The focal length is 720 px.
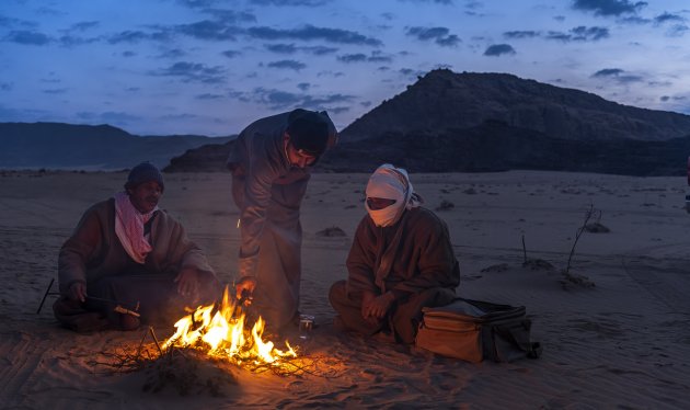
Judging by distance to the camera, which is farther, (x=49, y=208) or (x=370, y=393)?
(x=49, y=208)

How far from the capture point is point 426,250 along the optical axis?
589cm

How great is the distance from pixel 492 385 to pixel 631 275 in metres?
5.97

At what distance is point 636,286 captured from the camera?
363 inches

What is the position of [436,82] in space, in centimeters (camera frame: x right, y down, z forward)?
(1015, -1356, 7950)

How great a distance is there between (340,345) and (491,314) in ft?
4.31

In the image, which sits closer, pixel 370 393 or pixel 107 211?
pixel 370 393

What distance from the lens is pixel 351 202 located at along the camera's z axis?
23.3 meters

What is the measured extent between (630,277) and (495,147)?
158 feet

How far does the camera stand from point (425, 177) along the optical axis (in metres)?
42.3

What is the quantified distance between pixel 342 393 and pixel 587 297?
474 centimetres

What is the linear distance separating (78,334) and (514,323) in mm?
3562

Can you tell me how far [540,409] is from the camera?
4465 millimetres

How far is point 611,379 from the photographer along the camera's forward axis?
201 inches

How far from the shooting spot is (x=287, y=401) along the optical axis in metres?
4.46

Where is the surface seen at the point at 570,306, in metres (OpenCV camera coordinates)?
(2.49, 1.12, 7.92)

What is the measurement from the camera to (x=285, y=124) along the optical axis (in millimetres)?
5922

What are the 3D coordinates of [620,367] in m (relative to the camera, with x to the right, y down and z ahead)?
(2.07, 1.23, 5.39)

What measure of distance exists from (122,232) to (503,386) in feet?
11.1

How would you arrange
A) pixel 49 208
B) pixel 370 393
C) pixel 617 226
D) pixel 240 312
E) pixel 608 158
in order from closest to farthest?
pixel 370 393 < pixel 240 312 < pixel 617 226 < pixel 49 208 < pixel 608 158

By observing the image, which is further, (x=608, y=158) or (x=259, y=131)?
(x=608, y=158)

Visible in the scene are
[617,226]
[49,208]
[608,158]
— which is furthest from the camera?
[608,158]

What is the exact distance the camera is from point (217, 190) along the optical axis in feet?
93.6
